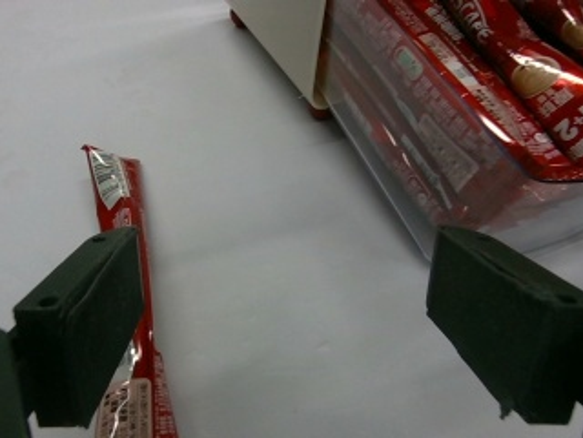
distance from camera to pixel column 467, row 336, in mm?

86 mm

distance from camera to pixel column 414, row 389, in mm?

129 mm

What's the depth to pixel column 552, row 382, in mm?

69 mm

